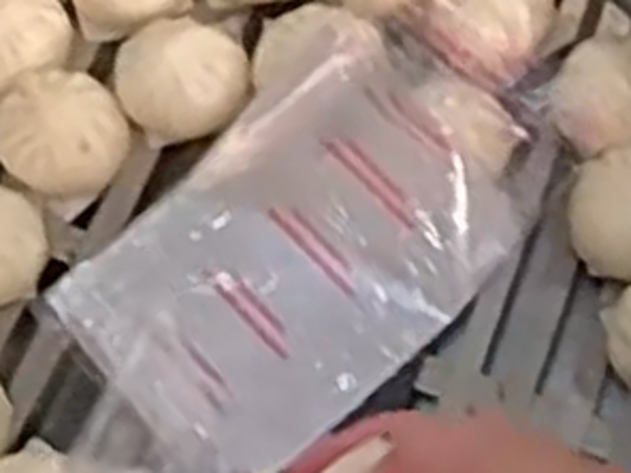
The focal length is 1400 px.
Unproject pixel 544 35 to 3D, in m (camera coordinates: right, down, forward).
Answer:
(0.125, -0.110, 0.755)

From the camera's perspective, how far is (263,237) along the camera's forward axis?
2.462 ft

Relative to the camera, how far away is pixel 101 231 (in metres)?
0.790

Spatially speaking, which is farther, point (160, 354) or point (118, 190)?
point (118, 190)

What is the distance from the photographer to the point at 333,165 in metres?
0.745

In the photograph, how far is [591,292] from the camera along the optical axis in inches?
29.00

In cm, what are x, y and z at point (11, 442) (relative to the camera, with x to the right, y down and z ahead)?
(-15.2, 10.4, 73.3)

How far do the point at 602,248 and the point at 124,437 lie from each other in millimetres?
259

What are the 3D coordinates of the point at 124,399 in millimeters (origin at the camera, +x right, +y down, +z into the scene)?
(-94, 81, 714)

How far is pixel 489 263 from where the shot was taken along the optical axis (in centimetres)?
72.0

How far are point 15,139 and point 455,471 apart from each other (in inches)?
14.31

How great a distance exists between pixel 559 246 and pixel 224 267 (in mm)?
176

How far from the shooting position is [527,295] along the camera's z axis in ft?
2.388

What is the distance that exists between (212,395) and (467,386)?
12.9 cm

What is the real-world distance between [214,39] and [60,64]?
89 mm

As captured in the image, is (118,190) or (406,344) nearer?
(406,344)

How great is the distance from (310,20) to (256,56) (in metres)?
0.037

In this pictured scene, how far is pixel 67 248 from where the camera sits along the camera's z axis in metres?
0.783

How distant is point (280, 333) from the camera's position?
0.730 m

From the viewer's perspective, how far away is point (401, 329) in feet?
2.351
